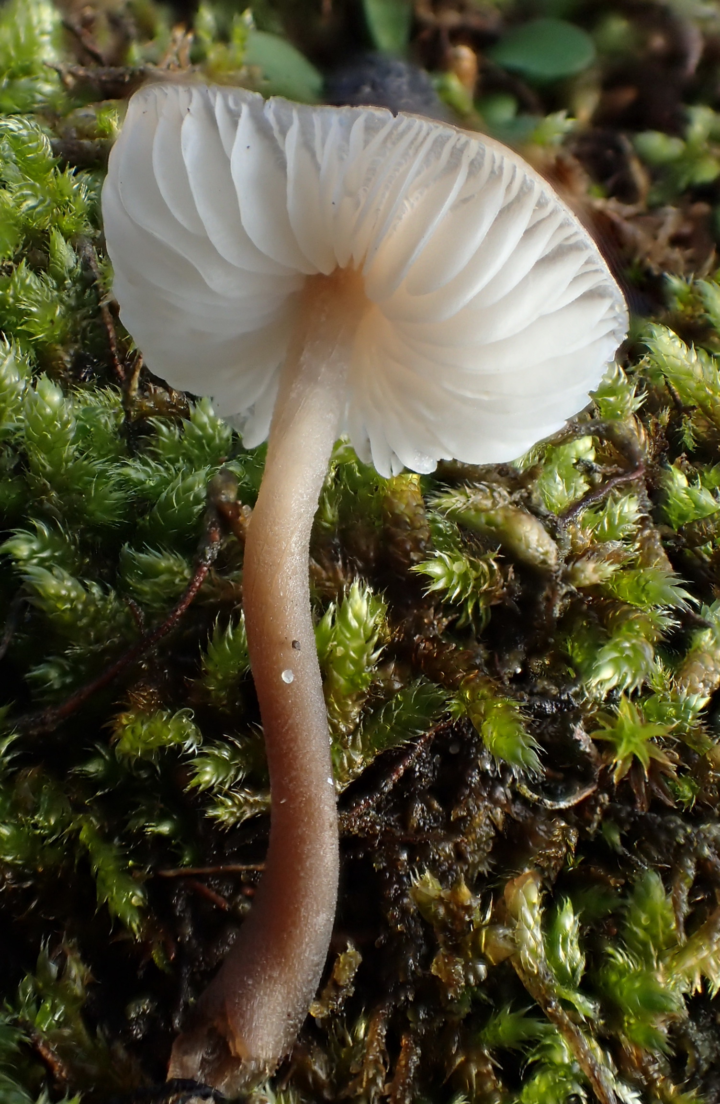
* **the mushroom at pixel x=319, y=354 to the spiky moss leaf at pixel x=349, y=654 straight line:** 11 mm
* **max dimension of the thin dead stick at pixel x=138, y=648:** 10 mm
* **longest extent of the mushroom:** 33 mm
* **the mushroom stem size along longest axis:** 28 mm
